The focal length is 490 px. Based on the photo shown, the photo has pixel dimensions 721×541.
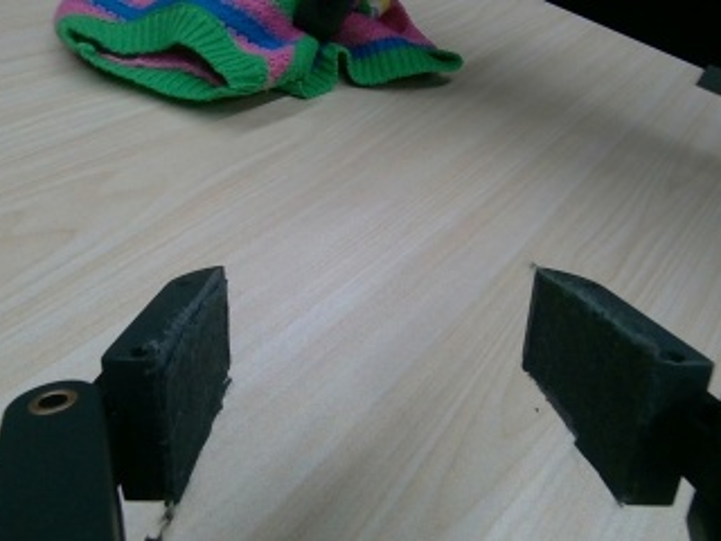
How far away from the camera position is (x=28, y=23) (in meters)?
0.28

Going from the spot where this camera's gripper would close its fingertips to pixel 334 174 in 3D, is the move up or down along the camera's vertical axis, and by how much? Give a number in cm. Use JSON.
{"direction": "up", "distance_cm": 5.4}

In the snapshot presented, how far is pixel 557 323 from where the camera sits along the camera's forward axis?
3.68 inches

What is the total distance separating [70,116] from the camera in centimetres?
23.0

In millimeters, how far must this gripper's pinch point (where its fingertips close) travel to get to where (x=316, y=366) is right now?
64

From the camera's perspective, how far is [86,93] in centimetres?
24.5

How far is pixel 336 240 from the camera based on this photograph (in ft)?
0.69

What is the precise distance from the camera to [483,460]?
15.8 cm

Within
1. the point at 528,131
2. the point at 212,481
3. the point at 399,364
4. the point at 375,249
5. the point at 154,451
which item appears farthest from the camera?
the point at 528,131

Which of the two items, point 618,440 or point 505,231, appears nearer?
point 618,440

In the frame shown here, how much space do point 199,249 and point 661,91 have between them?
346 millimetres

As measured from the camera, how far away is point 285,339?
174 millimetres

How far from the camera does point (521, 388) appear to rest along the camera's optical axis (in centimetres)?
17.9

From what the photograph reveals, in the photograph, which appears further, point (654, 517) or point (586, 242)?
point (586, 242)

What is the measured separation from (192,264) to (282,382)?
2.39 inches

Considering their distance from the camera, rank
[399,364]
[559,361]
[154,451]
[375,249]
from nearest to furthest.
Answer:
[154,451]
[559,361]
[399,364]
[375,249]

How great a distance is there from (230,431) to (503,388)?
0.314 feet

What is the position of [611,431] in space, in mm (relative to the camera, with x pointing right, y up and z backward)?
(39, -25, -78)

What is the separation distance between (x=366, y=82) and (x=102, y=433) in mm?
272

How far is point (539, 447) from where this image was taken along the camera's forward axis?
16.5 cm

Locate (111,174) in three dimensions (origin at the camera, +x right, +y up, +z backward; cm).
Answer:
(-11.0, 4.2, -21.0)

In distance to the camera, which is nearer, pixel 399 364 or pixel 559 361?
pixel 559 361

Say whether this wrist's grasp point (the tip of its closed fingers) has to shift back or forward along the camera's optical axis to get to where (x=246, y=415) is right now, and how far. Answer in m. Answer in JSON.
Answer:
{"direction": "forward", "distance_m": 0.039}

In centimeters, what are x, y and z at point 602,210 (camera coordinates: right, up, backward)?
(12.4, 3.1, -25.6)

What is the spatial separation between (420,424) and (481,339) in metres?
0.04

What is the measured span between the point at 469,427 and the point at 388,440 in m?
0.03

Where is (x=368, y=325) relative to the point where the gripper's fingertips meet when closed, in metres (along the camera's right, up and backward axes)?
(-0.001, -0.013, -0.070)
